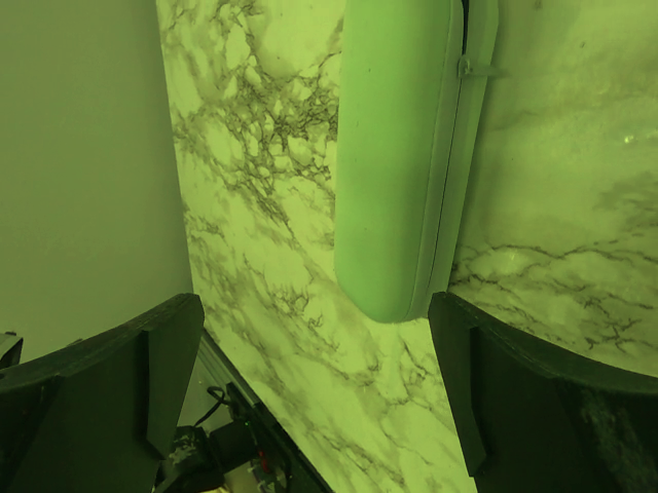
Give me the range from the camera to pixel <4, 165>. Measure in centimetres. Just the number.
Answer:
56.7
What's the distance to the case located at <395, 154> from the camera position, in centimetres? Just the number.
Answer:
18.5
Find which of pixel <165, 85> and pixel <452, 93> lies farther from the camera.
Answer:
pixel <165, 85>
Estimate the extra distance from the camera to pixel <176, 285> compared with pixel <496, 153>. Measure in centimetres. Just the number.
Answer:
56.5
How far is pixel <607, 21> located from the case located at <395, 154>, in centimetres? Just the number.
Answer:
9.4
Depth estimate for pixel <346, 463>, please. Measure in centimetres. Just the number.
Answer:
40.8
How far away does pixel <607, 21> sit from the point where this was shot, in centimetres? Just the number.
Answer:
15.3
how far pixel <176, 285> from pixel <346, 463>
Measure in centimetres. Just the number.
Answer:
49.7
